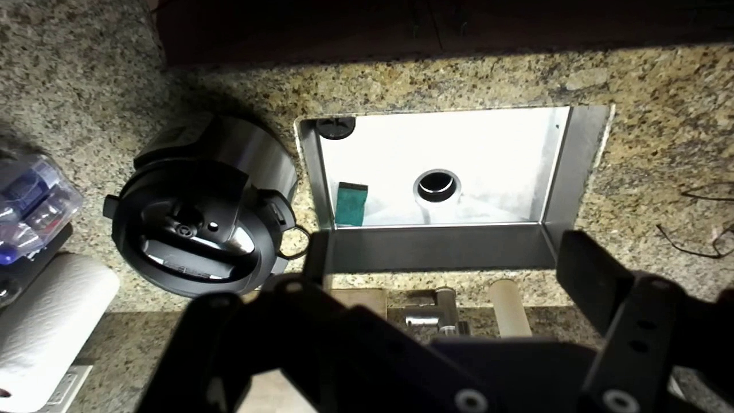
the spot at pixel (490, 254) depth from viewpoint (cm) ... 94.5
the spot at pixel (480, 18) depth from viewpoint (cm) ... 77.8
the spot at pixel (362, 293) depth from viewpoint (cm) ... 100.4
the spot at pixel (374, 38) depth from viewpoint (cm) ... 73.1
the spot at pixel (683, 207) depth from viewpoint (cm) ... 80.7
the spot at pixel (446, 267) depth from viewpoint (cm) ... 92.5
